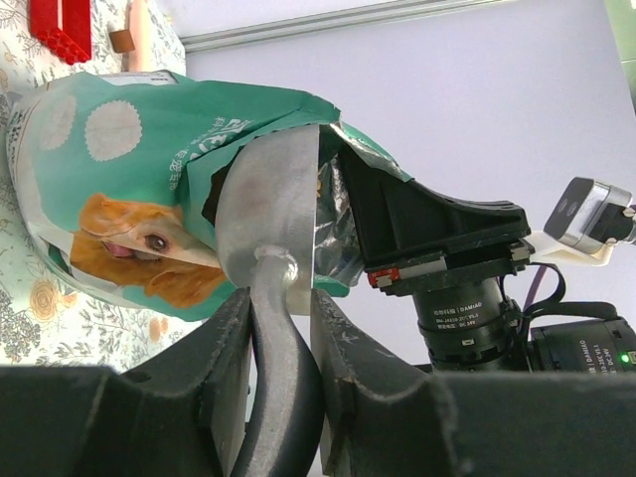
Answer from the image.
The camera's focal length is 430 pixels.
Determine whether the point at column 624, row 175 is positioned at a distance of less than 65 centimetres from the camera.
No
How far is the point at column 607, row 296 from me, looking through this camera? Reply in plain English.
88.2 centimetres from the camera.
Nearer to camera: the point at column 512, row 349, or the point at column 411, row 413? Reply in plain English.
It looks like the point at column 411, row 413 is nearer.
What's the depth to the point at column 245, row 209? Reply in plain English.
Looks like 16.2 centimetres.
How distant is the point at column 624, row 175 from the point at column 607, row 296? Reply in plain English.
Close to 25.7 centimetres.
